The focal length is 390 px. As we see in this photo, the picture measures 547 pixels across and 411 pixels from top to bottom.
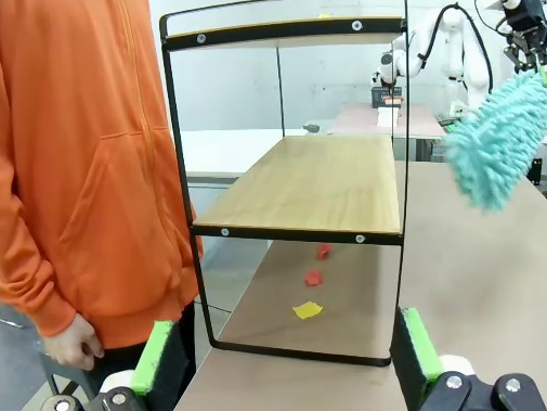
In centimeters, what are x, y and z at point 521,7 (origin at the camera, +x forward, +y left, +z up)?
(49.6, -41.0, 33.1)

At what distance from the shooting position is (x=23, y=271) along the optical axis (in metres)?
0.42

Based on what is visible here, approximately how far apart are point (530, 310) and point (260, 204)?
388mm

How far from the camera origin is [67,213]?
1.566 feet

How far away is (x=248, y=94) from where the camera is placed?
330.1 centimetres

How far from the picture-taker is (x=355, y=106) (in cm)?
252.5

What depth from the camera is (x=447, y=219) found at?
2.332ft

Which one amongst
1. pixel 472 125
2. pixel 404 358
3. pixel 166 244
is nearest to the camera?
pixel 404 358

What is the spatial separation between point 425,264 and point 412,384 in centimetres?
50.3

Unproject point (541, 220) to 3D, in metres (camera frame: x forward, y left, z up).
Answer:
(0.673, -0.550, -0.026)

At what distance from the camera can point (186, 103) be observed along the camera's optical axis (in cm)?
221.6

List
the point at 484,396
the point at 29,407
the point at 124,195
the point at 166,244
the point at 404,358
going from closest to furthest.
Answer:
the point at 484,396, the point at 404,358, the point at 124,195, the point at 166,244, the point at 29,407

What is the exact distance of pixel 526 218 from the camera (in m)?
0.69

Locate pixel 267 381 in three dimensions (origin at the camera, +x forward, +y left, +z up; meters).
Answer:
(0.383, 0.006, -0.185)

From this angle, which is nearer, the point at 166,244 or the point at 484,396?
the point at 484,396

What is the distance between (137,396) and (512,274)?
23.22 inches

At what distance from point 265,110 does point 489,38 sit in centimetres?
212.9

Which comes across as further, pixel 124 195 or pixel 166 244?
pixel 166 244

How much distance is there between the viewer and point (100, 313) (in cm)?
51.8

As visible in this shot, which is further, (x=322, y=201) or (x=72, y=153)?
(x=72, y=153)

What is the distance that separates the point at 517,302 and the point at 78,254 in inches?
24.21

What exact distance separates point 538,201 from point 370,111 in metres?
1.63

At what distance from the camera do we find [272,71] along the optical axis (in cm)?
344.7
